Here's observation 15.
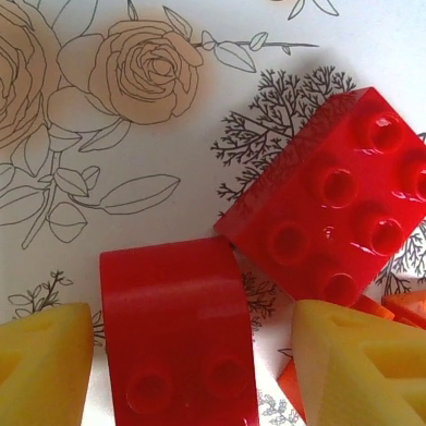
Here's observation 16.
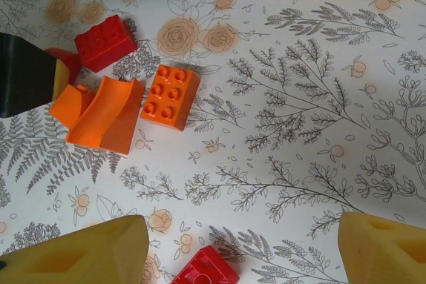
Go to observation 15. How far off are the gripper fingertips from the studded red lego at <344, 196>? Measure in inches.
1.7 inches in a straight line.
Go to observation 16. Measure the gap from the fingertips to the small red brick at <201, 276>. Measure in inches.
Close to 4.8 inches.
